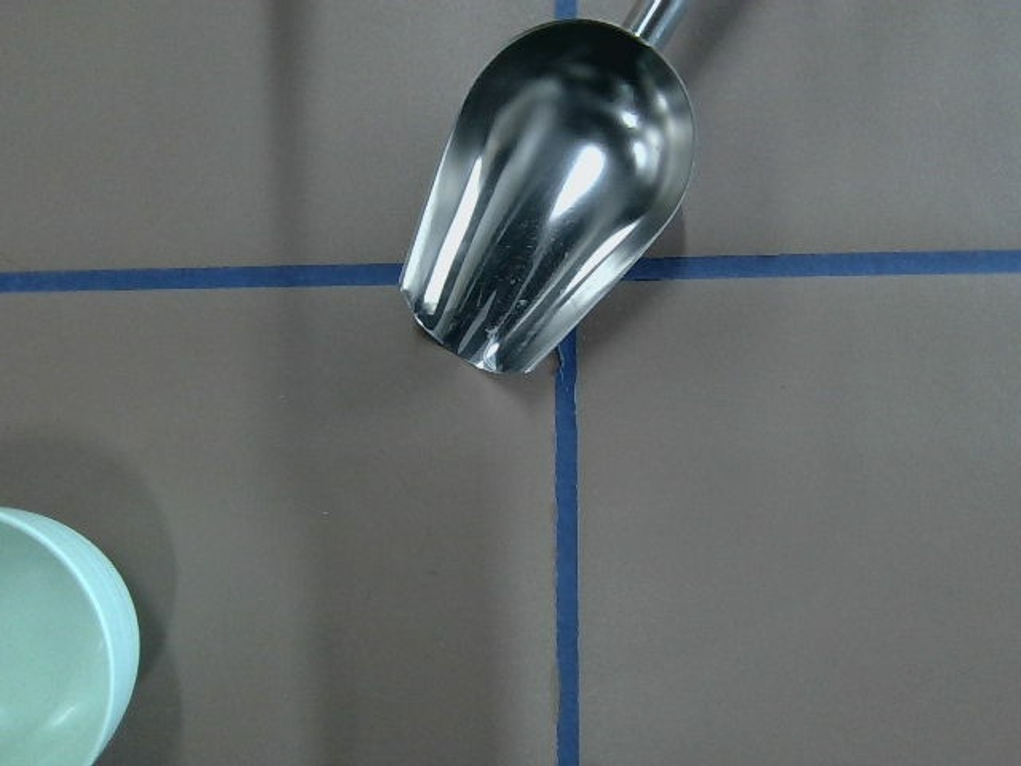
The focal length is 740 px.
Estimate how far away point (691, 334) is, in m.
0.328
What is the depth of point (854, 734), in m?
0.323
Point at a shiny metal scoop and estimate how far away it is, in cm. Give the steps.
Pixel: (565, 166)
Edge pixels: (451, 138), (670, 216)
Apparent size = sqrt((670 - 451)**2 + (216 - 138)**2) = 232 px
True size ~ 9.5 cm
Distance from the camera = focal length * true size / apparent size = 740 * 9.5 / 232 = 30.3 cm
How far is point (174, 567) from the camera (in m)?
0.352
